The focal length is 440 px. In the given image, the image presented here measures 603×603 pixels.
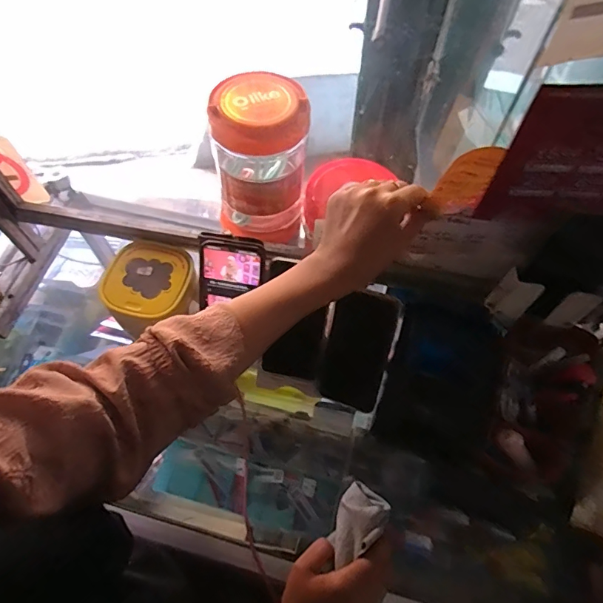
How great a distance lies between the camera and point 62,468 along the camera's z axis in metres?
0.280

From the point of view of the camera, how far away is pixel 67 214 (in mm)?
573

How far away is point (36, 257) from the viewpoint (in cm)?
67.4

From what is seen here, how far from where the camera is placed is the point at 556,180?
379mm

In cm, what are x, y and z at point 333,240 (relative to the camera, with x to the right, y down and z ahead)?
(2.9, -5.7, 41.1)

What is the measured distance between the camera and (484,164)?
366mm

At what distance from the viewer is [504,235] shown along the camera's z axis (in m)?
0.458

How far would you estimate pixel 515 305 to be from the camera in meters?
0.496

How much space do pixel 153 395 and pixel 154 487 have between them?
1.175 feet

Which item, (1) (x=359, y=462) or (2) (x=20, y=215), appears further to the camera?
(1) (x=359, y=462)

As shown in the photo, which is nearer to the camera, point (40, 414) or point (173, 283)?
point (40, 414)

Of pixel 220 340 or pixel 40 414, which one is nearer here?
pixel 40 414

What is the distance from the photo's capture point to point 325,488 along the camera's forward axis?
2.183 feet

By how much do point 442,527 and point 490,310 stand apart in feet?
1.037

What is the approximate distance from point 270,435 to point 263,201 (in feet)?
1.311

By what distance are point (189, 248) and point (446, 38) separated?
658mm

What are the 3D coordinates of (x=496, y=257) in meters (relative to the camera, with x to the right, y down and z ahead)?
(0.212, -0.048, 0.485)

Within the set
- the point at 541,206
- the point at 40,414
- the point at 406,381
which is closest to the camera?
the point at 40,414

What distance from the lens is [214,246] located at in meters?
0.518

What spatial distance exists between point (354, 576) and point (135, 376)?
1.014ft

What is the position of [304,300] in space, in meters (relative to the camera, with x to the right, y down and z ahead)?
(0.003, -0.002, 0.401)

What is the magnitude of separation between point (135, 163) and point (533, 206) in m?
2.156

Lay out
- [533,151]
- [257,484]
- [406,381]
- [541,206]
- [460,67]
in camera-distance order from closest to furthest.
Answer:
[533,151]
[541,206]
[406,381]
[257,484]
[460,67]
